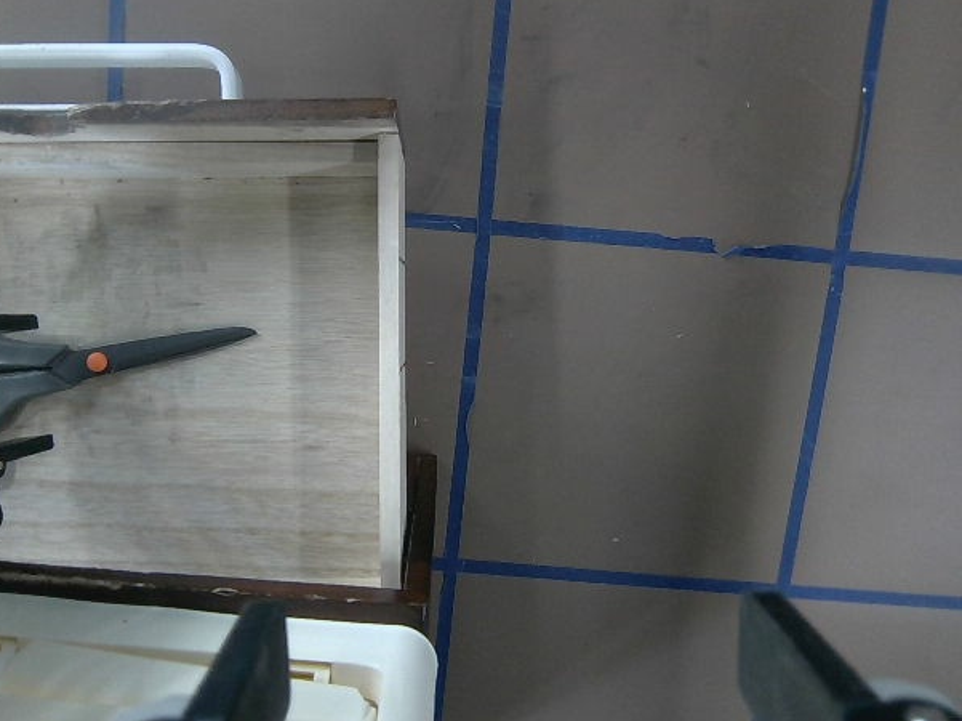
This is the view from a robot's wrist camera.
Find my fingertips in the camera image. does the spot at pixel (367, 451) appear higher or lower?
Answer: higher
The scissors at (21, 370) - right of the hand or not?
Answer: no
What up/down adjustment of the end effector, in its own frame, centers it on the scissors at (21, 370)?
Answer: up 2.3 centimeters
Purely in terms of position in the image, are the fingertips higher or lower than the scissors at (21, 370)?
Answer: lower
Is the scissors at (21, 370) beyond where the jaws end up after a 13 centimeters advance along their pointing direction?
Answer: yes
